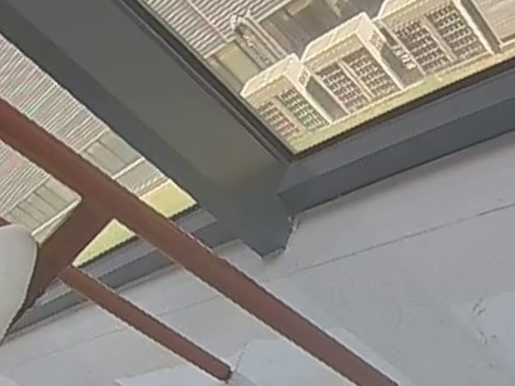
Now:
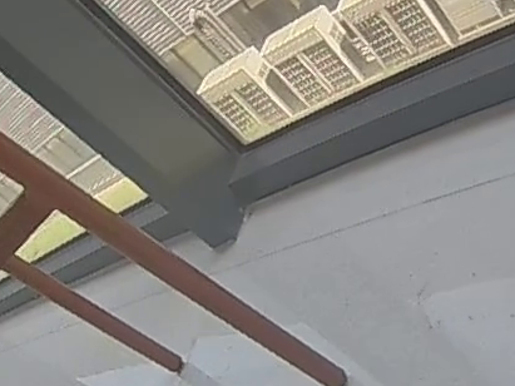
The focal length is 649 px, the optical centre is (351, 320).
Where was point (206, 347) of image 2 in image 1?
[253, 355]
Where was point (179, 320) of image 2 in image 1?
[227, 327]
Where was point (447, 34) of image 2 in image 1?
[489, 42]
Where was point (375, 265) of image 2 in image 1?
[424, 275]
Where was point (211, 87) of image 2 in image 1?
[252, 93]
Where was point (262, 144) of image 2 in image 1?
[310, 154]
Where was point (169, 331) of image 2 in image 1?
[217, 338]
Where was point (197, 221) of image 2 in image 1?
[245, 229]
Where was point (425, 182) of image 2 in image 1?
[475, 192]
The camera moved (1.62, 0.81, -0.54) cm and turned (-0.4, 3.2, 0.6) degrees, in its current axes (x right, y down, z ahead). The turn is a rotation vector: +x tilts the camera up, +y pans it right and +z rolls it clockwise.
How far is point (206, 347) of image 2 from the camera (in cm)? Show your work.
Same point in image 1: (253, 355)
Lens distortion: small
With the camera's turn undone = (253, 355) rotated by (0.4, -3.2, -0.6) degrees = (216, 352)
Parallax in x = 216 − 206 = 10 px
Pixels from centre = 216 − 351 = -135 px
Depth = (focal length × move right − pixels from centre × move ahead) / parallax = (649 × 1.62 − (-135) × (-0.54)) / 10 = (1051.38 − 72.9) / 10 = 978.48 / 10 = 97.8 cm
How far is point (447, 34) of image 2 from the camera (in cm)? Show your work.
Same point in image 1: (489, 42)
Lens distortion: too large to triangulate
Depth by eye ≈ 84.3 cm
